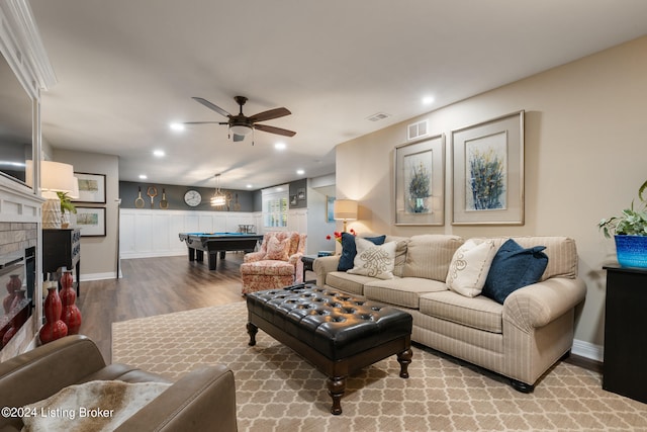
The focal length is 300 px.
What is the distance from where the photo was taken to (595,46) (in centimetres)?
231

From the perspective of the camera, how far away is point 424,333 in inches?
97.8

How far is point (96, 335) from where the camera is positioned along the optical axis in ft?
9.54

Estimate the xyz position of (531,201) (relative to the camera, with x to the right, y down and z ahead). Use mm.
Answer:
(1919, -131, 2756)

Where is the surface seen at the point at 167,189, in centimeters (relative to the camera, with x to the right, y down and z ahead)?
(-526, -89, 1005)

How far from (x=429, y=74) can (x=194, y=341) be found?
326 centimetres

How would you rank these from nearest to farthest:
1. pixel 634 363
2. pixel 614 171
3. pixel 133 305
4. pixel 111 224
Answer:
pixel 634 363 → pixel 614 171 → pixel 133 305 → pixel 111 224

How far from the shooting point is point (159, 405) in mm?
770

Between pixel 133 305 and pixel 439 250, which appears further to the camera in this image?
pixel 133 305

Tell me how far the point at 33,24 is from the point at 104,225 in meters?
4.54

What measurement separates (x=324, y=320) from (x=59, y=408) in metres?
1.26

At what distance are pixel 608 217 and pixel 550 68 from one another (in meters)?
1.36

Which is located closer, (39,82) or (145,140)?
(39,82)

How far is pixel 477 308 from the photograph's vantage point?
2.13 m

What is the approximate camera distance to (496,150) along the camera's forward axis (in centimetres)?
299

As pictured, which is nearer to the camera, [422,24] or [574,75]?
[422,24]

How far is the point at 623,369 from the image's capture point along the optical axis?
6.14 feet

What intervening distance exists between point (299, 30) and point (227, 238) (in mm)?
4990

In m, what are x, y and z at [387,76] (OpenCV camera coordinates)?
(0.60, -1.30, 2.79)

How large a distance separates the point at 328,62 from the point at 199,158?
14.6ft

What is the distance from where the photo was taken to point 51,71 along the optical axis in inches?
101

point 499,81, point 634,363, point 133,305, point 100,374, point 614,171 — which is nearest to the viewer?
point 100,374

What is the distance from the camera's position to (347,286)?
3238mm
